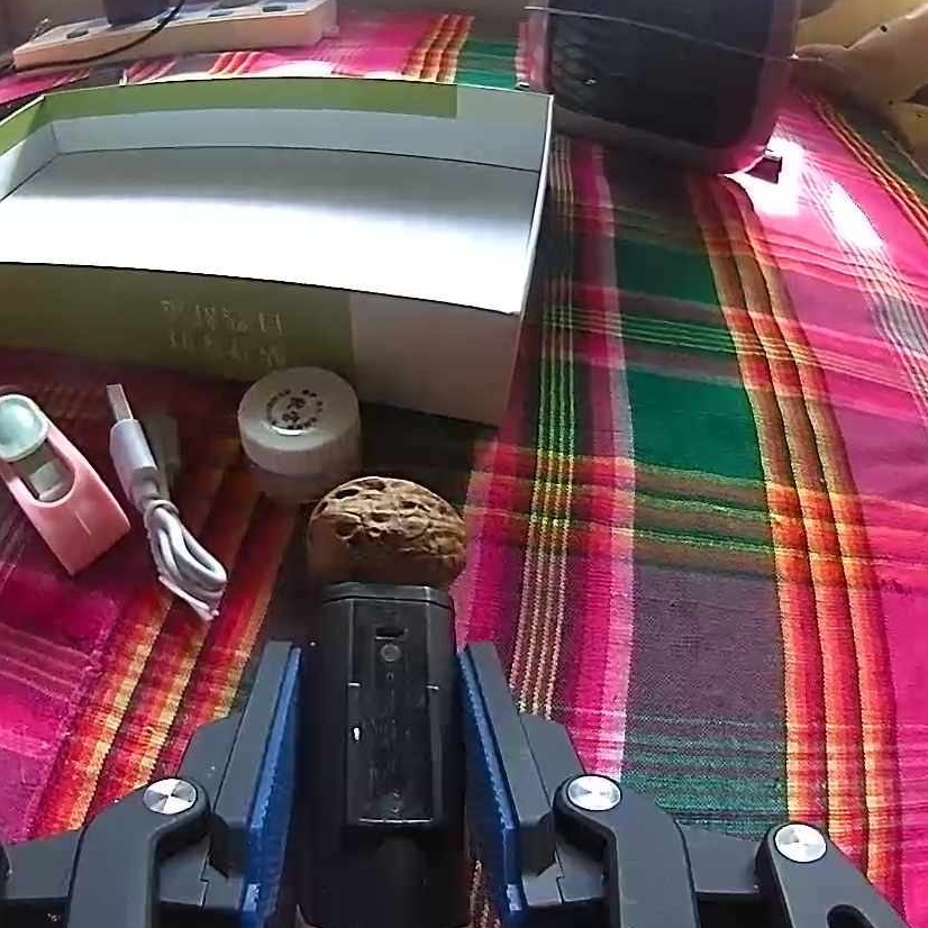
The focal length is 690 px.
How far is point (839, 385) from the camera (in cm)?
17.8
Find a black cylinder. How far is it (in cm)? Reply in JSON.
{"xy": [385, 848], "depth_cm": 8.8}
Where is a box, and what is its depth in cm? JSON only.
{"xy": [248, 225], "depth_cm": 23.3}
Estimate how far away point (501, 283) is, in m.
0.20
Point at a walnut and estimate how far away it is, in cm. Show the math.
Location: (373, 529)
Edges: (308, 528), (466, 534)
Apparent span = sqrt((466 - 308)^2 + (534 - 528)^2) = 158 px
True span ≈ 2.9 cm
Distance = focal length * true span / apparent span = 690 * 2.9 / 158 = 12.7 cm
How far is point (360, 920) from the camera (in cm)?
8.3
